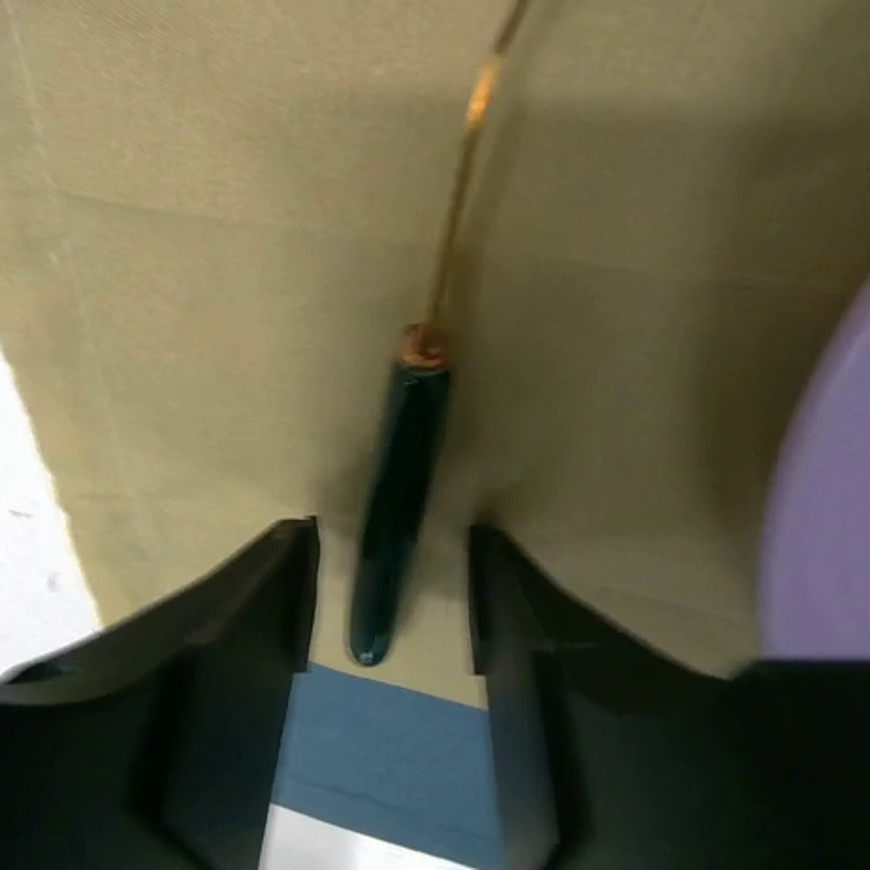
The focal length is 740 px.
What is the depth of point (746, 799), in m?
0.032
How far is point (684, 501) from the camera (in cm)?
13.3
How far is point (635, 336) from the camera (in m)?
0.116
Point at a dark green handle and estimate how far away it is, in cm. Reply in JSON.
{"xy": [415, 405], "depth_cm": 12.7}
